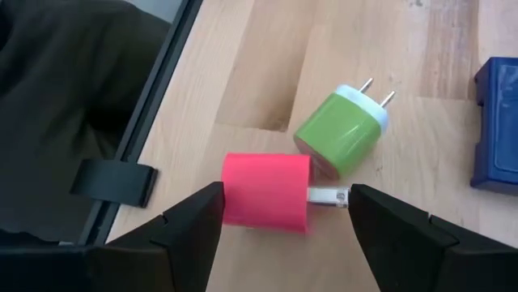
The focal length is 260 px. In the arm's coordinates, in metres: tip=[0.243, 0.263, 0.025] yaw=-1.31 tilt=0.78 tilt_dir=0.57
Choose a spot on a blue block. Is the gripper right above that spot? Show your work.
Blue block: at (494, 122)
Where the gripper would land: (286, 191)
Gap right in the picture ≈ 0.087 m
Gap up in the picture ≈ 0.027 m
Picture right, in the arm's axes = (cos(yaw), sin(yaw)) = (cos(-1.31), sin(-1.31)) = (0.258, -0.966)
Picture up, in the arm's axes = (-sin(yaw), cos(yaw)) = (0.966, 0.258)
Move = gap right × picture right + gap up × picture up = 0.087 × (0.258, -0.966) + 0.027 × (0.966, 0.258) = (0.049, -0.077) m
New position = tip + move = (0.243, 0.263) + (0.049, -0.077) = (0.292, 0.186) m
Distance to move = √(0.049² + (-0.077)²) = 0.091 m
Lined up (within 0.02 m)? 0.091 ≥ 0.02, so no
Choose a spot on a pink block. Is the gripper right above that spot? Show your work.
Pink block: at (267, 193)
Where the gripper would land: (286, 191)
Gap right in the picture ≈ -0.009 m
Gap up in the picture ≈ -0.001 m
Picture right, in the arm's axes = (cos(yaw), sin(yaw)) = (cos(-1.31), sin(-1.31)) = (0.258, -0.966)
Picture up, in the arm's axes = (-sin(yaw), cos(yaw)) = (0.966, 0.258)
Move = gap right × picture right + gap up × picture up = -0.009 × (0.258, -0.966) + (-0.001) × (0.966, 0.258) = (-0.003, 0.008) m
New position = tip + move = (0.243, 0.263) + (-0.003, 0.008) = (0.240, 0.271) m
Distance to move = √((-0.003)² + 0.008²) = 0.009 m
Lined up (within 0.02 m)? 0.009 < 0.02, so yes
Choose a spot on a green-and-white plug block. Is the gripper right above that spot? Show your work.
Green-and-white plug block: at (340, 129)
Where the gripper would land: (286, 191)
Gap right in the picture ≈ 0.024 m
Gap up in the picture ≈ 0.025 m
Picture right, in the arm's axes = (cos(yaw), sin(yaw)) = (cos(-1.31), sin(-1.31)) = (0.258, -0.966)
Picture up, in the arm's axes = (-sin(yaw), cos(yaw)) = (0.966, 0.258)
Move = gap right × picture right + gap up × picture up = 0.024 × (0.258, -0.966) + 0.025 × (0.966, 0.258) = (0.030, -0.017) m
New position = tip + move = (0.243, 0.263) + (0.030, -0.017) = (0.273, 0.246) m
Distance to move = √(0.030² + (-0.017)²) = 0.034 m
Lined up (within 0.02 m)? 0.034 ≥ 0.02, so no
